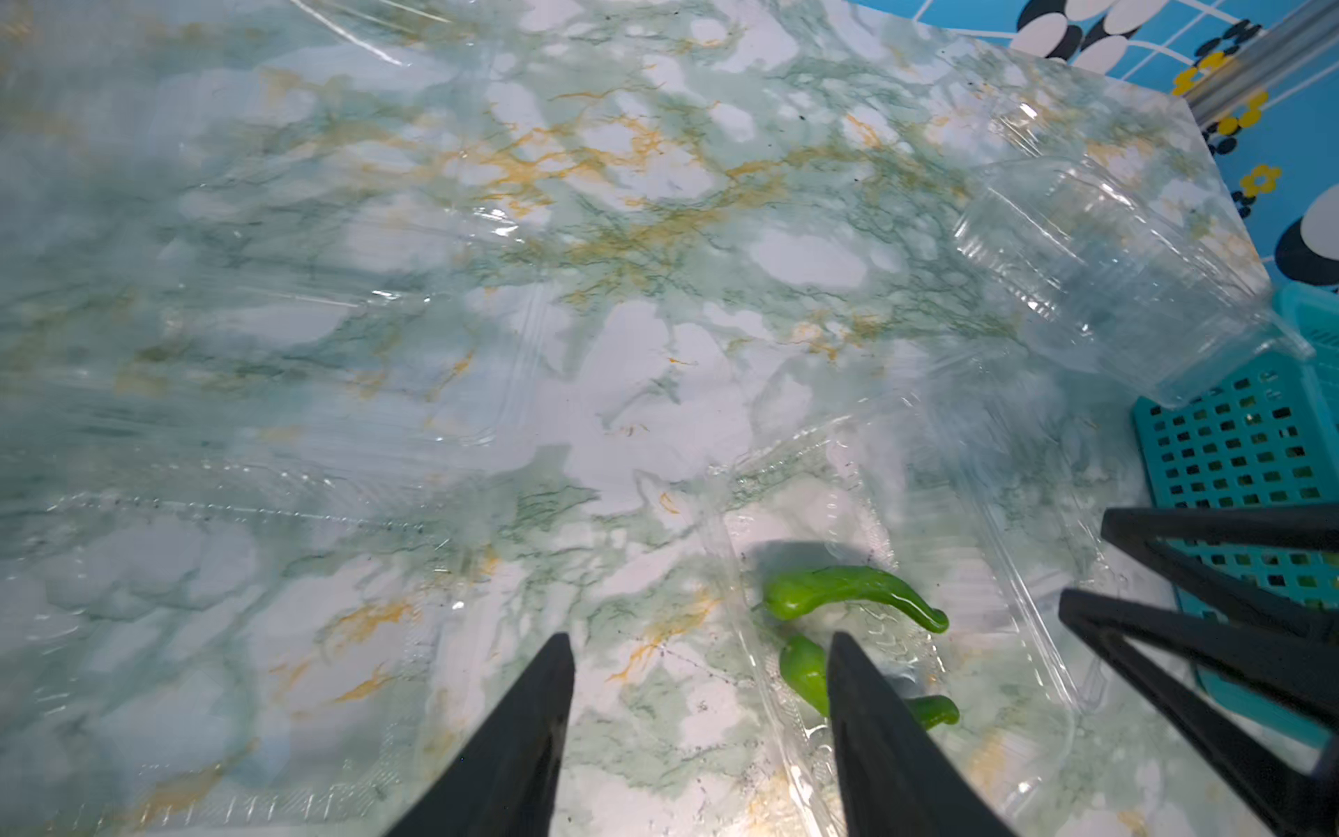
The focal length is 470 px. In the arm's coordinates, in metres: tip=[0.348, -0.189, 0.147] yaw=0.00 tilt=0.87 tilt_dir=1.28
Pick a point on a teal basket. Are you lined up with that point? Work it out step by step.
Teal basket: at (1248, 448)
Going straight down, the gripper lands at: (599, 615)
Error right in the image ≈ 0.368 m
Error up in the image ≈ 0.079 m
Image right, in the arm's axes = (cos(yaw), sin(yaw)) = (cos(0.00), sin(0.00)) = (1.000, 0.000)
Image up, in the arm's axes = (-sin(yaw), cos(yaw)) = (0.000, 1.000)
Move = error right · image right + error up · image up = 0.368 · (1.000, 0.000) + 0.079 · (0.000, 1.000) = (0.368, 0.079) m
Goal = tip + move = (0.348, -0.189) + (0.368, 0.079) = (0.716, -0.110) m
Length of the move = √(0.368² + 0.079²) = 0.376 m
Lined up (within 0.02 m)? 0.376 ≥ 0.02, so no
